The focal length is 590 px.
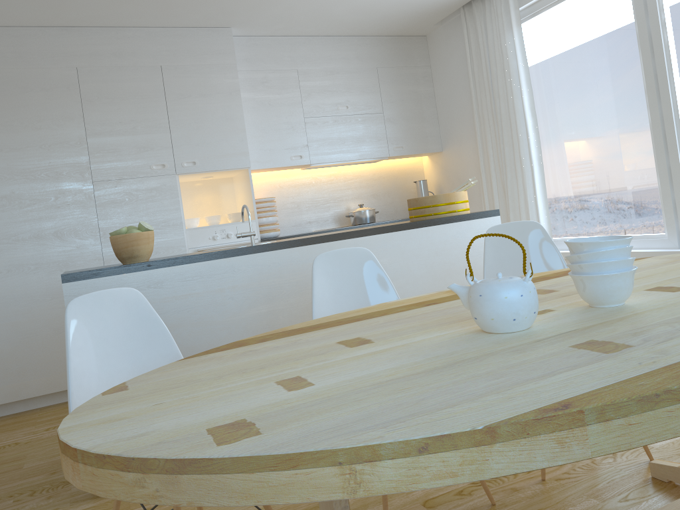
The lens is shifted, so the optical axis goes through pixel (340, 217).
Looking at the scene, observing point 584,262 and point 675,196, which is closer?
point 584,262

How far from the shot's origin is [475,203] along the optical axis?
5.42 meters

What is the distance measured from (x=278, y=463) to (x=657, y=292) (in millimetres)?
1115

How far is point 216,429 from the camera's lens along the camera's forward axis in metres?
0.88

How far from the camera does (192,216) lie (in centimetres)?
515

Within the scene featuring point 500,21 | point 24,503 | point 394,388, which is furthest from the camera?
point 500,21

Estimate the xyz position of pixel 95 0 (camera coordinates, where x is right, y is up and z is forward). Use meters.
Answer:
(-1.64, 1.45, 3.94)

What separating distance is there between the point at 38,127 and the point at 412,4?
3.05 metres

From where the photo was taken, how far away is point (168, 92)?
15.0 feet

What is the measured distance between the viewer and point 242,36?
505cm

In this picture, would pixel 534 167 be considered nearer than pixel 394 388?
No

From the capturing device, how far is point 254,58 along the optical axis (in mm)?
5069

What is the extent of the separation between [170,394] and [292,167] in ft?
13.7

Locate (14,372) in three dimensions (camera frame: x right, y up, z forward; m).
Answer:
(-2.23, -1.06, 4.04)

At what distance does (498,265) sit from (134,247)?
5.48 ft

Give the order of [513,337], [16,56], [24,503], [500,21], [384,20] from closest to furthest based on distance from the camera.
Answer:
[513,337], [24,503], [16,56], [500,21], [384,20]

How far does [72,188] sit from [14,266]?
2.16ft

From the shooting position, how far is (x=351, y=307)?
2307 mm

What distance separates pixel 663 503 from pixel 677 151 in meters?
2.45

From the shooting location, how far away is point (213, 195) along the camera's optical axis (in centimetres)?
524

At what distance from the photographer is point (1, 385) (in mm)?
4003

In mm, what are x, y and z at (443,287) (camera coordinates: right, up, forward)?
(591, -398, 3343)

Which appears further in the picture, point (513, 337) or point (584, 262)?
point (584, 262)
